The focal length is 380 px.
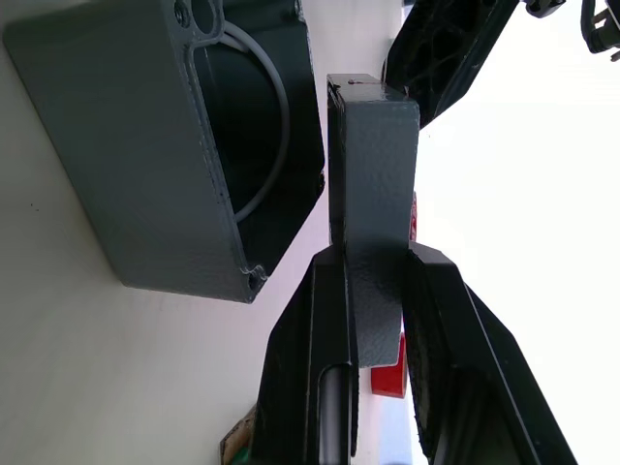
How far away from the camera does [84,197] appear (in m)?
0.092

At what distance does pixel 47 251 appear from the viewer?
85mm

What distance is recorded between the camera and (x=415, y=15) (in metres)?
0.123

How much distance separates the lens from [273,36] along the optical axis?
0.129 metres

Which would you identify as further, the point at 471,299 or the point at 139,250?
the point at 139,250

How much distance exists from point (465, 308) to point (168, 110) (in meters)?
0.068

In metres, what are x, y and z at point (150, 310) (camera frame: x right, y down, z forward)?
(-0.049, 0.024, 0.116)

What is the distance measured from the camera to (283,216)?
13.1 centimetres

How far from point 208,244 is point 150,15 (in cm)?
4.8

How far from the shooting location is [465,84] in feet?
0.404

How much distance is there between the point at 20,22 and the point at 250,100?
0.073 m

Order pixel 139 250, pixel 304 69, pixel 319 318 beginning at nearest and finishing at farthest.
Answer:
1. pixel 319 318
2. pixel 139 250
3. pixel 304 69

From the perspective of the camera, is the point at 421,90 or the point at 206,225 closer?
the point at 206,225

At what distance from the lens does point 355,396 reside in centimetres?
6.6

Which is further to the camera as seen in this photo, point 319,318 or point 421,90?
point 421,90

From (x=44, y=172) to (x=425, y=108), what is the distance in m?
0.108

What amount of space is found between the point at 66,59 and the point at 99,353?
0.234ft

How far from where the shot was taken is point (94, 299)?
0.098 m

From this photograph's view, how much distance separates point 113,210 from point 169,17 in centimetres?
4.7

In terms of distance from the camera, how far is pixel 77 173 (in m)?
0.089

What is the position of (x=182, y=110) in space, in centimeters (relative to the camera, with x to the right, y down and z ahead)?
(-2.5, -2.4, 7.5)

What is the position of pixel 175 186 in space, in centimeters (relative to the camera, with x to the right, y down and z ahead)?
(-3.0, -1.0, 8.4)

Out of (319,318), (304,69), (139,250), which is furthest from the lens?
(304,69)
